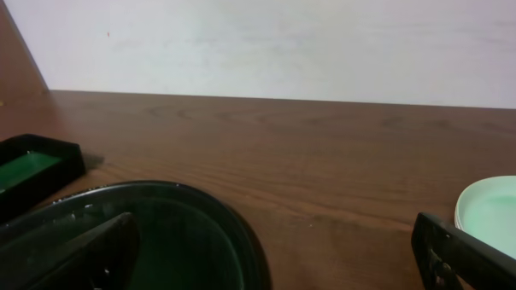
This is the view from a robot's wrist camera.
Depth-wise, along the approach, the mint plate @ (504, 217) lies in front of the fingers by 6.2 inches.
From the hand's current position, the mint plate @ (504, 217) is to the right.
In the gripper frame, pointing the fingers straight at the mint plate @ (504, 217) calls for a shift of 9.6 inches right and 5.0 inches down.
